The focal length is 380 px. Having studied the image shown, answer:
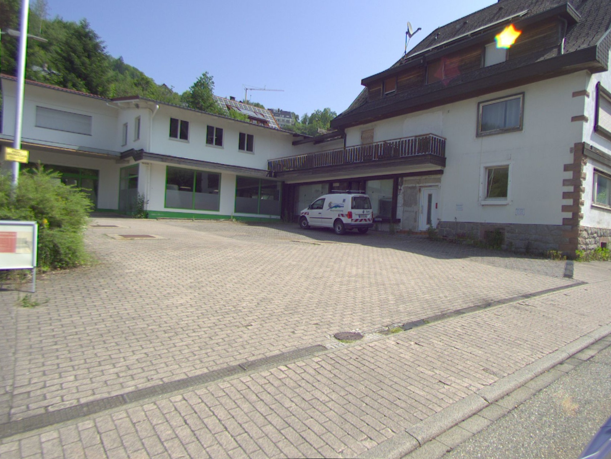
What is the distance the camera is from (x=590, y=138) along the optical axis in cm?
1287

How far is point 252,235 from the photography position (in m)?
15.2

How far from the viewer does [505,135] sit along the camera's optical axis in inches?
585

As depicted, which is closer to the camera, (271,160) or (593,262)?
(593,262)

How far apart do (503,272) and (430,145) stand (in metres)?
9.52

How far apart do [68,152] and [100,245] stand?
1732cm

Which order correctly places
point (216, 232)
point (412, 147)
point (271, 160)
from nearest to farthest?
point (216, 232) → point (412, 147) → point (271, 160)

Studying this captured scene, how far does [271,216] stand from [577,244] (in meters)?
17.1

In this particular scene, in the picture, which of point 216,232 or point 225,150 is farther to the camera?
point 225,150

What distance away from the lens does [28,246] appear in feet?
18.1

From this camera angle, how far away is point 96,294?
18.3ft

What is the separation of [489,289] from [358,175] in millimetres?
14418

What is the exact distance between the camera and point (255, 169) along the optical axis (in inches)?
959

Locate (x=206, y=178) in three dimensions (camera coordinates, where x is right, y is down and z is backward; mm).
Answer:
(-7739, -3846, -30050)

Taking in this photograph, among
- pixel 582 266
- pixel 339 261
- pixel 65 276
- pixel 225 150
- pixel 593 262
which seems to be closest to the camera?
pixel 65 276

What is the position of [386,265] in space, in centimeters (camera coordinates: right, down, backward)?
(205, 86, -945)

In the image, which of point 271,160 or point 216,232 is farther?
point 271,160

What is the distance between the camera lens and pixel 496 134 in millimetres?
15135

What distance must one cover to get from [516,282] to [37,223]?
9252 mm

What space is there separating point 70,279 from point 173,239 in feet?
17.8

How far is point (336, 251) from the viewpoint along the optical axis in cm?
1102

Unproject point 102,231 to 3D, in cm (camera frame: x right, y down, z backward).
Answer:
(-673, 6, -1289)

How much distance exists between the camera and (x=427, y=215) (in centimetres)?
2042
